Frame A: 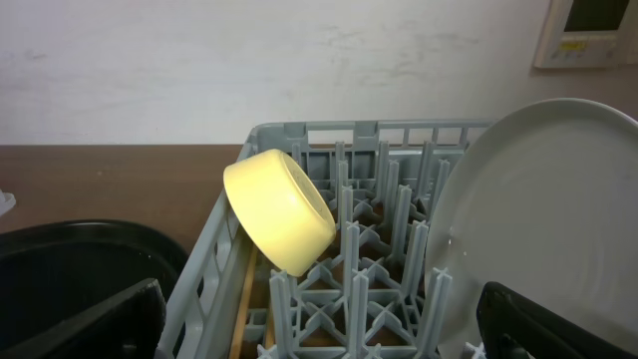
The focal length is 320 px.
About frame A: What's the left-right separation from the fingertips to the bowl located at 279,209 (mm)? 28 millimetres left.
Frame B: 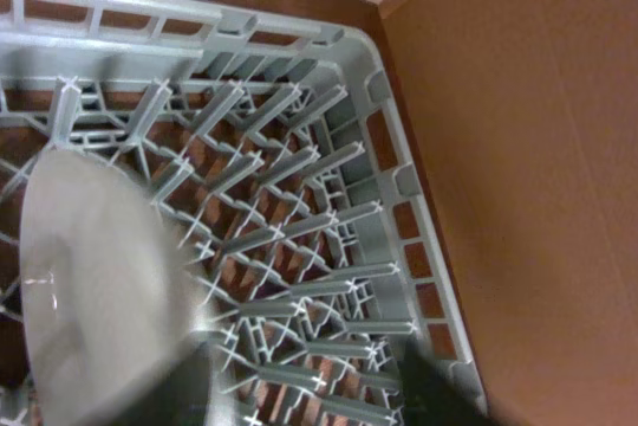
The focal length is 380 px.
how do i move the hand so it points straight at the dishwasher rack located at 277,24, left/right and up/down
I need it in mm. 19 millimetres left / 81 millimetres up.
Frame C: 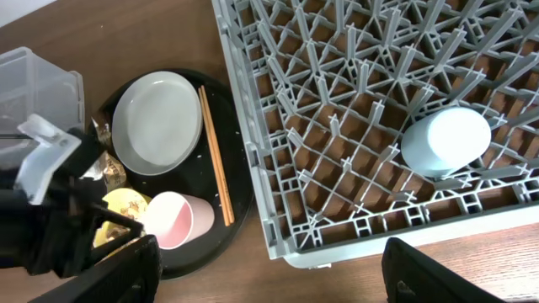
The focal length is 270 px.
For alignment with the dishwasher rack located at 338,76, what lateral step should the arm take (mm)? 104 millimetres right.
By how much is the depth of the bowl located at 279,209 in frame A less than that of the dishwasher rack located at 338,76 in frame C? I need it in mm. 167 millimetres.
